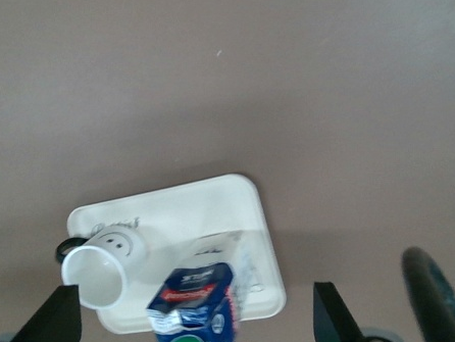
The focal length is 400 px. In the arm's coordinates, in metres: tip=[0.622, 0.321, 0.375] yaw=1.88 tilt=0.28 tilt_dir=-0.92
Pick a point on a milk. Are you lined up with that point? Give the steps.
Milk: pixel (196, 312)
Going straight down, the gripper lands at: (287, 131)
Offset right in the picture ~ -0.062 m
Offset up in the picture ~ -0.140 m
Picture right, in the arm's axes = (cos(yaw), sin(yaw)) = (cos(1.88), sin(1.88)) = (-0.304, 0.953)
Picture up, in the arm's axes = (-sin(yaw), cos(yaw)) = (-0.953, -0.304)
Move = offset right * picture right + offset up * picture up = -0.062 * (-0.304, 0.953) + (-0.140) * (-0.953, -0.304) = (0.152, -0.017) m
New position = tip + move = (0.622, 0.321) + (0.152, -0.017) = (0.774, 0.304) m
Distance to move = sqrt(0.152**2 + (-0.017)**2) = 0.153 m
Lined up (within 0.02 m)? 0.153 >= 0.02, so no
